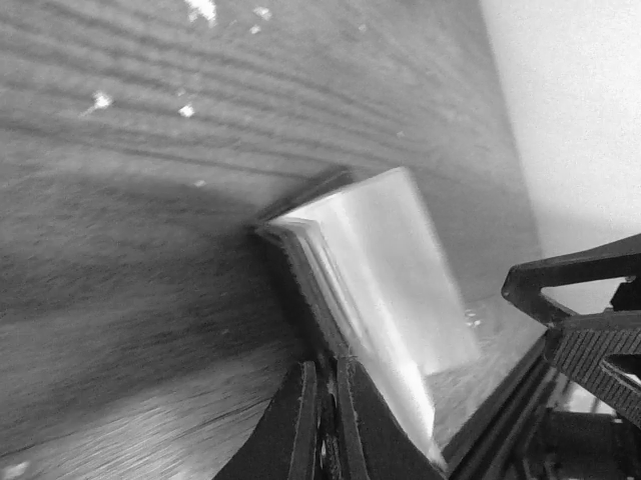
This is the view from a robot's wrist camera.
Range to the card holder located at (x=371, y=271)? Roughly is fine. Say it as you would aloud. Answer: eighteen centimetres
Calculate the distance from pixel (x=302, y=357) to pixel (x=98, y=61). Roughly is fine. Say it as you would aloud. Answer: fourteen centimetres
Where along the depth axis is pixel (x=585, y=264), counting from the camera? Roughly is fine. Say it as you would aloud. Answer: fifteen centimetres
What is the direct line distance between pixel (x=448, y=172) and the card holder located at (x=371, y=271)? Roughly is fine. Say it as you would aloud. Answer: twenty-three centimetres
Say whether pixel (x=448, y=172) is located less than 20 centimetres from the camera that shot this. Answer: no
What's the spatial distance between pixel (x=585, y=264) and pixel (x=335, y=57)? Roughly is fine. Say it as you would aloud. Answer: nineteen centimetres
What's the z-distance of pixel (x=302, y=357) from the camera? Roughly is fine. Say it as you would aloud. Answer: eighteen centimetres
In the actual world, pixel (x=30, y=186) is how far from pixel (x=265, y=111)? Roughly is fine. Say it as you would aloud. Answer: eleven centimetres
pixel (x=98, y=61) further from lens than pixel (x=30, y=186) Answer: yes
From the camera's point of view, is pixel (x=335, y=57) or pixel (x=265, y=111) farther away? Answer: pixel (x=335, y=57)
